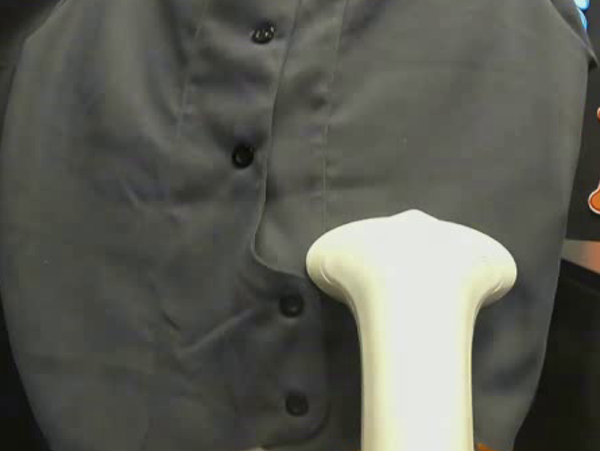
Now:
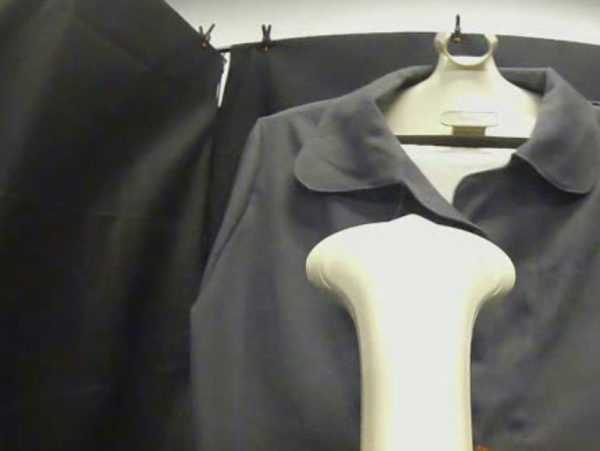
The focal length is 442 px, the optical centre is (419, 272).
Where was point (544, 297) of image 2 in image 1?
out of view
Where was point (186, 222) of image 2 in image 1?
hidden
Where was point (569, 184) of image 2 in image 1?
out of view
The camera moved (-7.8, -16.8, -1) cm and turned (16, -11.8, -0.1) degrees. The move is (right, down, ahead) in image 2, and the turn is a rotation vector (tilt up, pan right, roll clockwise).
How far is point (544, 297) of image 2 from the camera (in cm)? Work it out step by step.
Match in image 1: out of view, so can't triangulate
Estimated depth ≈ 31.6 cm
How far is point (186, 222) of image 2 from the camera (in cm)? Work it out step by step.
Match in image 1: hidden, so can't triangulate
Estimated depth ≈ 101.5 cm
